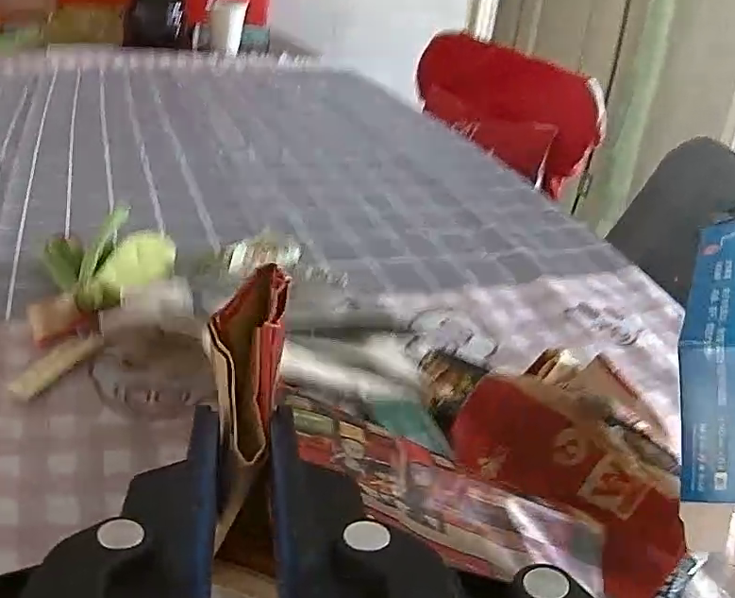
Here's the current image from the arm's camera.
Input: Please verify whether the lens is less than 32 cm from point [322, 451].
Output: yes
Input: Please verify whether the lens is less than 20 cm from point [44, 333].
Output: no
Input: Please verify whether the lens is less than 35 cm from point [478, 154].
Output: no
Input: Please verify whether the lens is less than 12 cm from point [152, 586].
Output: yes
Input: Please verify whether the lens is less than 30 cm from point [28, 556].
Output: yes
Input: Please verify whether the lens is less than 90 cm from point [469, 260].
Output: yes
